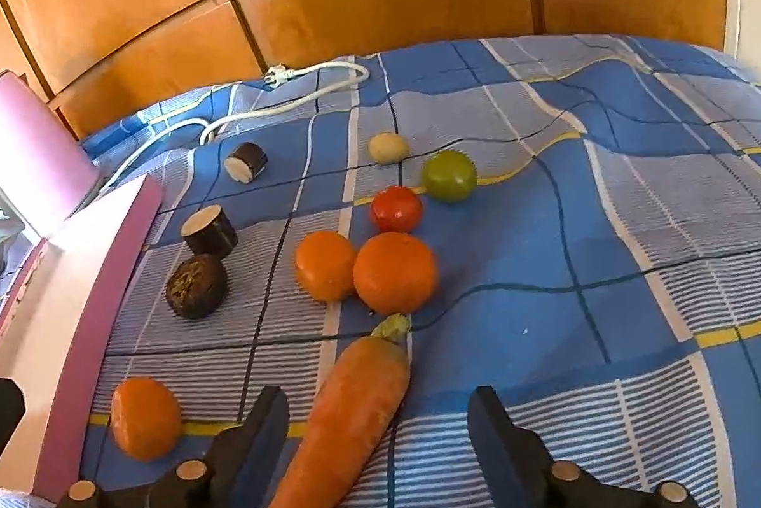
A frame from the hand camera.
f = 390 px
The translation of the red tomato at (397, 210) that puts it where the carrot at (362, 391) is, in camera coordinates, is 1.7 cm to the left, 8.1 cm down and 7.2 cm back.
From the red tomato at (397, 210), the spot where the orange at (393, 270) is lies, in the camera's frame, 0.4 cm to the left, 3.5 cm down and 4.4 cm back.
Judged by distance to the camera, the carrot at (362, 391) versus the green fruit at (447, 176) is closer.
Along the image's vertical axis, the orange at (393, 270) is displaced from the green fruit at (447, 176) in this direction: down.
